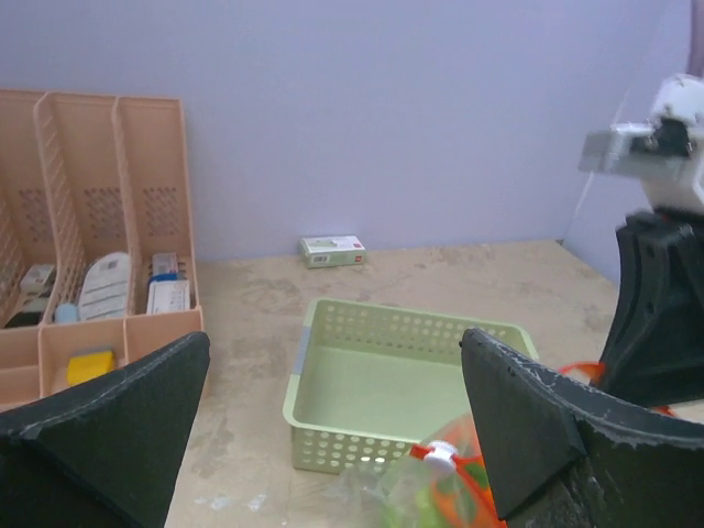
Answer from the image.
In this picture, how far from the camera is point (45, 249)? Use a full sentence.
Point (45, 249) is at a depth of 65.9 cm.
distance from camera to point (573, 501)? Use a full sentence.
The scene depth at point (573, 501) is 7.5 cm.
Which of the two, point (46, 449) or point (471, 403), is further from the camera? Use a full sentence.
As for point (46, 449) and point (471, 403), the farther away is point (471, 403).
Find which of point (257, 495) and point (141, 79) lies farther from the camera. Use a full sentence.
For point (257, 495) versus point (141, 79), the deeper object is point (141, 79).
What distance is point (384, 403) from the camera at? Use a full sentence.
The camera sees point (384, 403) at a depth of 54.1 cm.
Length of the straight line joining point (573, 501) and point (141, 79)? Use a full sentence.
The real-world distance between point (573, 501) and point (141, 79) is approximately 69.3 cm.
